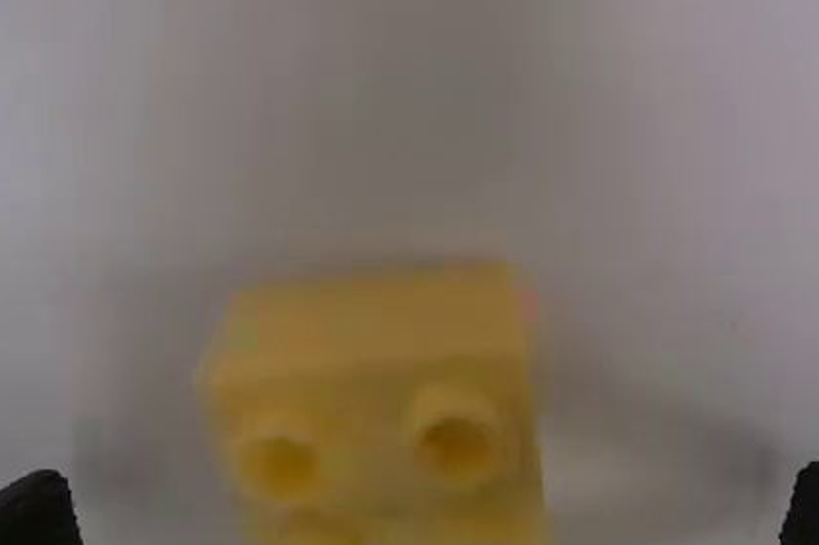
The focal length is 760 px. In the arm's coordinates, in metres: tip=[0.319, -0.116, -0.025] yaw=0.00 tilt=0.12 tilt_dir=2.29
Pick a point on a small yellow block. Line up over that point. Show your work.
Small yellow block: at (385, 443)
Spot straight below the gripper: (433, 510)
Error right in the image ≈ -0.003 m
Error up in the image ≈ 0.023 m
Image right, in the arm's axes = (cos(yaw), sin(yaw)) = (cos(0.00), sin(0.00)) = (1.000, 0.000)
Image up, in the arm's axes = (-sin(yaw), cos(yaw)) = (0.000, 1.000)
Move = error right × image right + error up × image up = -0.003 × (1.000, 0.000) + 0.023 × (0.000, 1.000) = (-0.003, 0.023) m
Goal = tip + move = (0.319, -0.116) + (-0.003, 0.023) = (0.316, -0.093) m
Distance to move = √((-0.003)² + 0.023²) = 0.023 m
Already lined up (within 0.02 m)? 0.023 ≥ 0.02, so no
